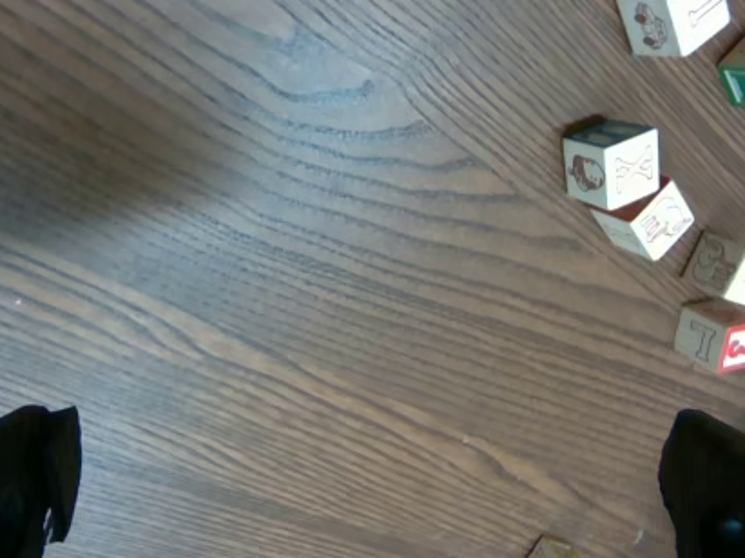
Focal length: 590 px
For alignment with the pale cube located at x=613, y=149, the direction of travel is right.
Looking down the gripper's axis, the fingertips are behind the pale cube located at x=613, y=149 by 18 centimeters.
